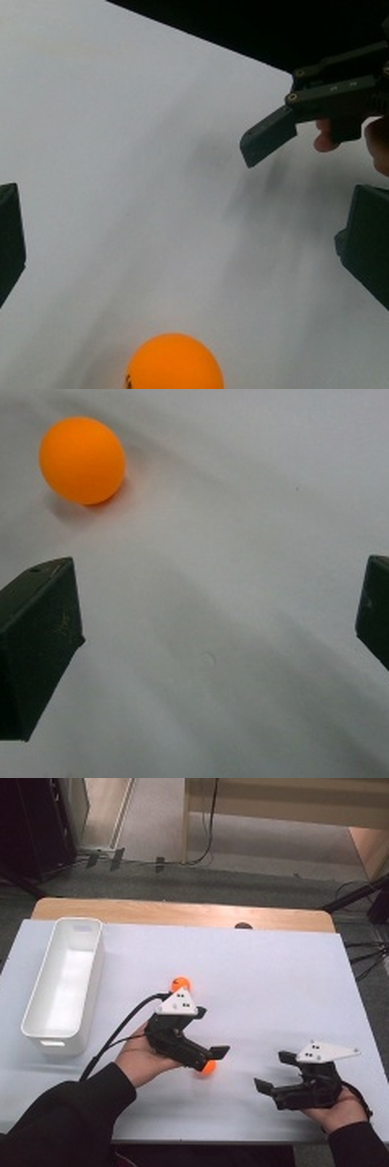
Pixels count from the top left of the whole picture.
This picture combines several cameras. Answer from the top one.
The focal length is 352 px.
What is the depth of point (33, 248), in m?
0.191
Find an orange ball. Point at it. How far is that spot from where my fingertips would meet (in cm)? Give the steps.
Where the fingertips would meet: at (178, 214), depth: about 11.2 cm
Orange ball: at (174, 362), depth: about 13.1 cm
Ahead = object depth - fingertip depth = 13.1 - 11.2 = 1.9 cm
Right of the fingertips: about 0.1 cm
Down from the fingertips: about 5.6 cm
Distance = sqrt(ahead^2 + right^2 + down^2) = sqrt(1.9^2 + 0.1^2 + 5.6^2) = 5.9 cm
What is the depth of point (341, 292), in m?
0.211
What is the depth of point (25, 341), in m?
0.160
